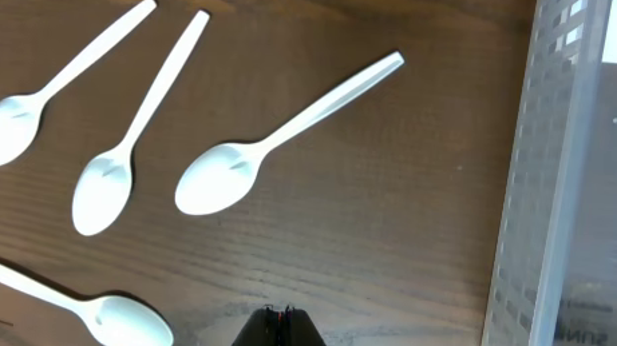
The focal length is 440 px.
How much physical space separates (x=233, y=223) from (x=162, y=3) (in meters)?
0.15

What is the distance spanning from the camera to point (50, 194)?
285 mm

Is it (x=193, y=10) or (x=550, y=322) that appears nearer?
(x=550, y=322)

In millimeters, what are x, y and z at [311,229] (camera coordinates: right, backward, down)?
(1, -276, 36)

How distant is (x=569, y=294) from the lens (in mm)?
267

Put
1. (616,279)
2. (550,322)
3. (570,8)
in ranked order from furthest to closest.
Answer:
(616,279)
(570,8)
(550,322)

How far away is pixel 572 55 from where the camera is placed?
0.671 ft

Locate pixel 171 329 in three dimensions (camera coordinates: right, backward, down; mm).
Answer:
(-91, -282, 105)

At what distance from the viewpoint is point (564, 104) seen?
206 mm

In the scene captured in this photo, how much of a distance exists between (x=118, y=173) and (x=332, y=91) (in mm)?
149

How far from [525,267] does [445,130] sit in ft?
0.30

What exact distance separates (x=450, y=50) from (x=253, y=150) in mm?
134

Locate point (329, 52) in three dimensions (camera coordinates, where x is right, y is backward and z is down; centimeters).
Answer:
(1.3, -27.2, -7.5)

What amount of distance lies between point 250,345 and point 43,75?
0.29 metres

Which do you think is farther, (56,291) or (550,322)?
(56,291)

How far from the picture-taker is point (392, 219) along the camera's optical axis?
273 millimetres

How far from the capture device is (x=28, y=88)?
28.3cm

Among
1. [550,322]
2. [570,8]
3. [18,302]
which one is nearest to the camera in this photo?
[550,322]

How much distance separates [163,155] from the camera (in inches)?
11.00

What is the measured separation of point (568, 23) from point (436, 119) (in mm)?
81

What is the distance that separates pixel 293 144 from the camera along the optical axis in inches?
10.82

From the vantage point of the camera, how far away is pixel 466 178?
0.886 feet
